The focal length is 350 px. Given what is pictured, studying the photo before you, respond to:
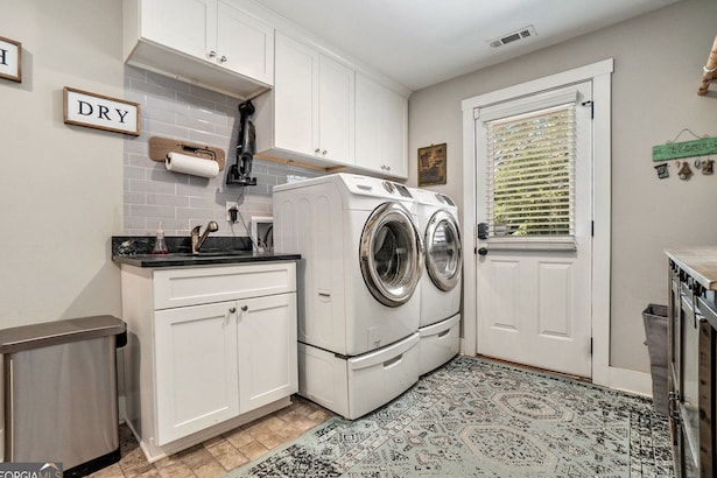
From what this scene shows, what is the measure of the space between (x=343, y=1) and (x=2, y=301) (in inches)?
97.1

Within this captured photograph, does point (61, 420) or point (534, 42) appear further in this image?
point (534, 42)

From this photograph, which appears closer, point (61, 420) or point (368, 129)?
point (61, 420)

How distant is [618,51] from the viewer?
2383mm

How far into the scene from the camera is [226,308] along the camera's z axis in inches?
70.6

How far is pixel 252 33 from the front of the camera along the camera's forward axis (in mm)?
2234

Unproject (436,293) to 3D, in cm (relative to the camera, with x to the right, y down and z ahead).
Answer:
(61, 42, 270)

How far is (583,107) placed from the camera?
252cm

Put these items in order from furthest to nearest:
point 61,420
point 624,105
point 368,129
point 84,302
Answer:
point 368,129 > point 624,105 > point 84,302 > point 61,420

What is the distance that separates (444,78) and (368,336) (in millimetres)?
2507

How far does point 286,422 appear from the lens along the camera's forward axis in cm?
198

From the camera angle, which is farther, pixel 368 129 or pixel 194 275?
pixel 368 129

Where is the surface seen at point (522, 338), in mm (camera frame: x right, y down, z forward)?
(1335, 809, 2791)

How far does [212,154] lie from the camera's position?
7.80ft

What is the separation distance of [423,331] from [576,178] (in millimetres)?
1600

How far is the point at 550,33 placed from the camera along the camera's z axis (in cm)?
250

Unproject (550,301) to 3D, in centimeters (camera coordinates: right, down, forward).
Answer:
(149, 48, 266)

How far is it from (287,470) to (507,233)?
7.59 ft

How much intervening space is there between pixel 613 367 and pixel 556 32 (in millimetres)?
2428

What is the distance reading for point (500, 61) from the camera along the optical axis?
290 centimetres

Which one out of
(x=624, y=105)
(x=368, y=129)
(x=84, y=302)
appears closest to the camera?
(x=84, y=302)

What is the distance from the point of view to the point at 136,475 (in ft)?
5.07

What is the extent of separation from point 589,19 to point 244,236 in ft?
9.33
